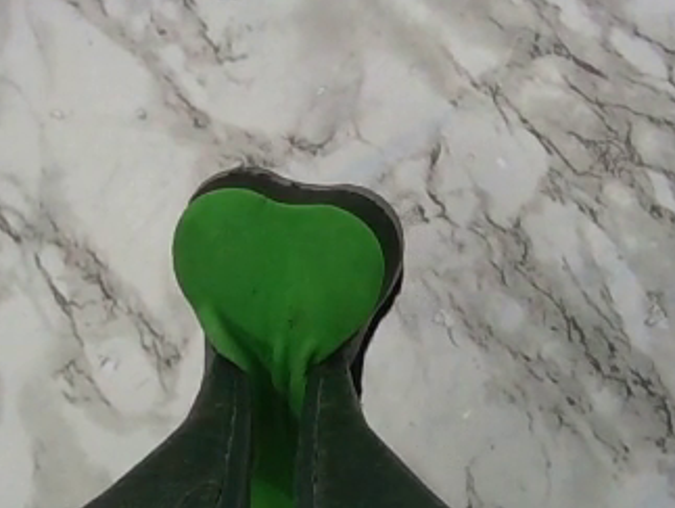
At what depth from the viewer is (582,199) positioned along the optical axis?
0.896ft

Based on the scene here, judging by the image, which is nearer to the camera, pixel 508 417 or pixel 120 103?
pixel 508 417

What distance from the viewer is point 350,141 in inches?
12.05

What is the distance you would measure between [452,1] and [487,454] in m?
0.161

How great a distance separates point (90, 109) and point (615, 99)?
0.699ft

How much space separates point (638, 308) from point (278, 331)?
0.168 meters

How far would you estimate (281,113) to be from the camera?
0.318m

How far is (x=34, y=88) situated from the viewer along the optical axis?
36.4 centimetres

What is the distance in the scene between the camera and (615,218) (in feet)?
0.881

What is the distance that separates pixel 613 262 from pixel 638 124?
0.046 m

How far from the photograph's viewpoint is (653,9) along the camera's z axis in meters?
0.273

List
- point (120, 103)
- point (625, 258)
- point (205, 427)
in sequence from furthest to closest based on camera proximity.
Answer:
point (120, 103) > point (625, 258) > point (205, 427)

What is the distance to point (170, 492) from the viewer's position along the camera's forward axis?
0.085 meters

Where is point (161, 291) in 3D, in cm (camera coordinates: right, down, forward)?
(-7.0, 1.5, 32.7)

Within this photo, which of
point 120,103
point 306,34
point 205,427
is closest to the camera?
point 205,427

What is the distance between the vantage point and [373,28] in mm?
309

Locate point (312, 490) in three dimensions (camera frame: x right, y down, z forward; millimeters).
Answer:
(-3, 25, 86)

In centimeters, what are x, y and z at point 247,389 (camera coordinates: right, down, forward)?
(-1.4, 2.1, 12.5)

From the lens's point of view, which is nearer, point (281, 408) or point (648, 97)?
point (281, 408)

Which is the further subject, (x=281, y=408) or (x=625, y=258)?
(x=625, y=258)

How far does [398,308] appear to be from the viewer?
0.291m

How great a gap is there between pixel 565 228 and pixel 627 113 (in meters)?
0.043

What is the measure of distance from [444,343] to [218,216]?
0.555ft
